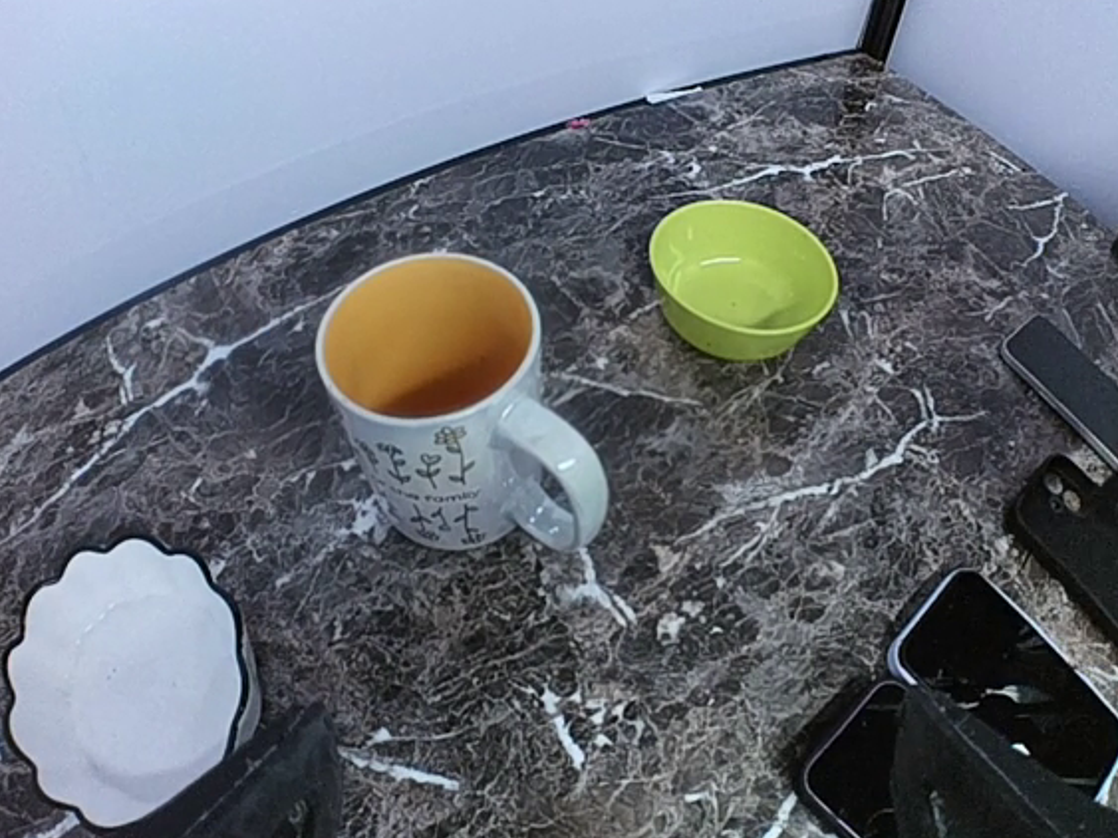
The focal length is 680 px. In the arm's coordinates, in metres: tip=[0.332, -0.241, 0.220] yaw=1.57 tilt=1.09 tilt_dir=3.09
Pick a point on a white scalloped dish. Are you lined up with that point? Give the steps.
White scalloped dish: pixel (124, 682)
Where the gripper would land, going straight down: (576, 809)
Error right in the image ≈ -0.224 m
Error up in the image ≈ 0.030 m
Image right, in the arm's axes = (cos(yaw), sin(yaw)) = (cos(1.57), sin(1.57)) = (0.001, 1.000)
Image up, in the arm's axes = (-sin(yaw), cos(yaw)) = (-1.000, 0.001)
Move = error right × image right + error up × image up = -0.224 × (0.001, 1.000) + 0.030 × (-1.000, 0.001) = (-0.030, -0.224) m
New position = tip + move = (0.332, -0.241) + (-0.030, -0.224) = (0.302, -0.465) m
Distance to move = √((-0.030)² + (-0.224)²) = 0.226 m
Lined up (within 0.02 m)? 0.226 ≥ 0.02, so no
